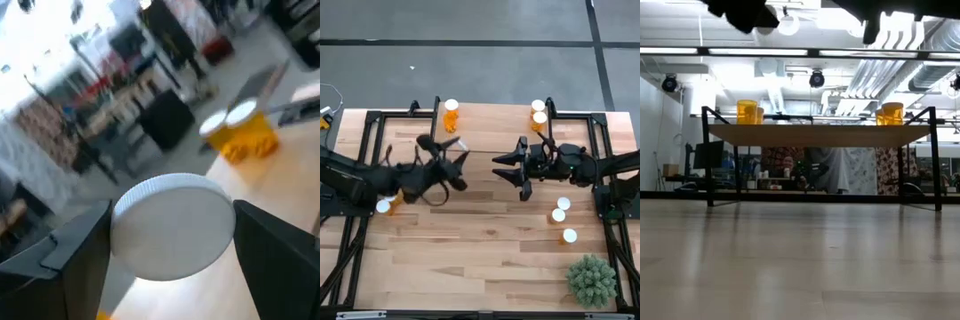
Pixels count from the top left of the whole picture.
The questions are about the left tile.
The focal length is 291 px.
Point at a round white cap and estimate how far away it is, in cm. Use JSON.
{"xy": [175, 194], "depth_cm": 9.2}
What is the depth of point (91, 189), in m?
4.243
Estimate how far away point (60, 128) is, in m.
4.222
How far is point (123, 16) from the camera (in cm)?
462.3
